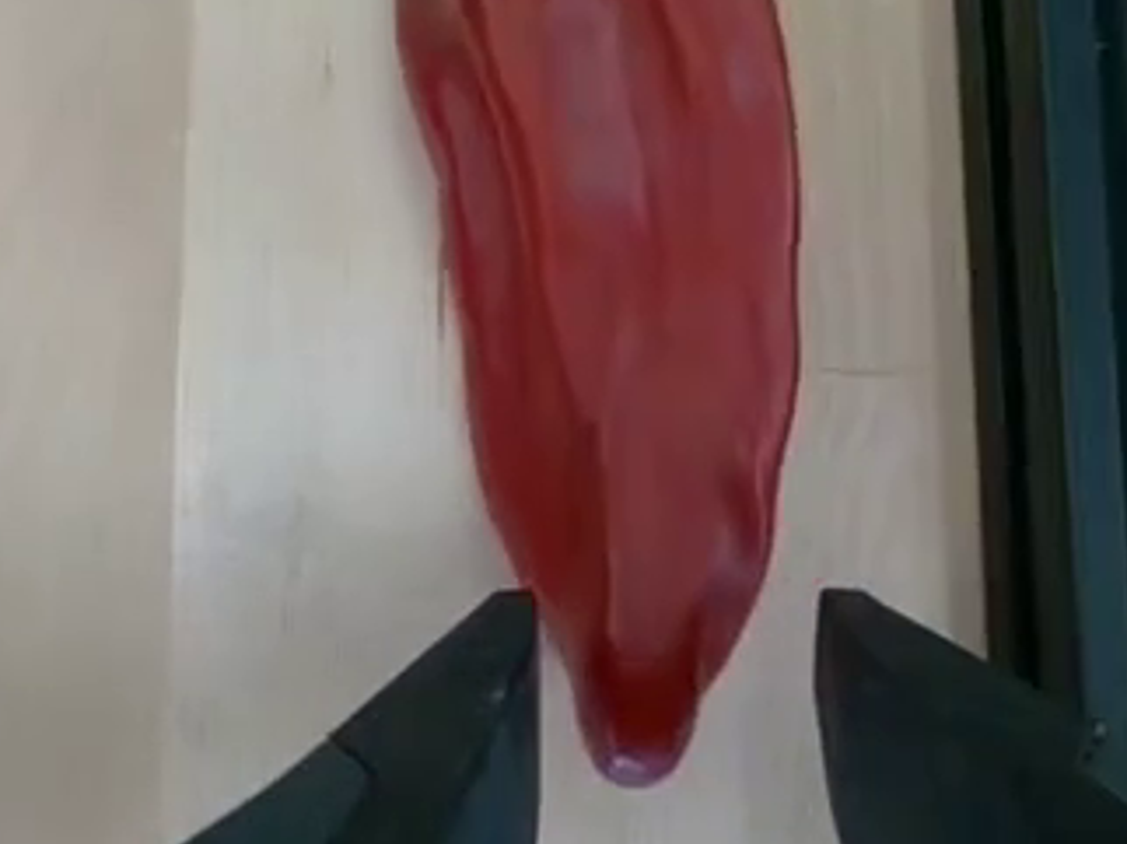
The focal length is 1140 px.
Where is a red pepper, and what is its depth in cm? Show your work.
Location: (614, 309)
Endpoints: (461, 328), (795, 266)
Apparent size = sqrt((795 - 461)^2 + (328 - 266)^2) = 340 px
Real size ≈ 3.6 cm
Depth = focal length * real size / apparent size = 1140 * 3.6 / 340 = 12.1 cm
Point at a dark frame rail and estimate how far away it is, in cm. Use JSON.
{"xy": [1058, 271], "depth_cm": 13.6}
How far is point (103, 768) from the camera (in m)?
0.124
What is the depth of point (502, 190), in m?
0.121
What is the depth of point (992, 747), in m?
0.074
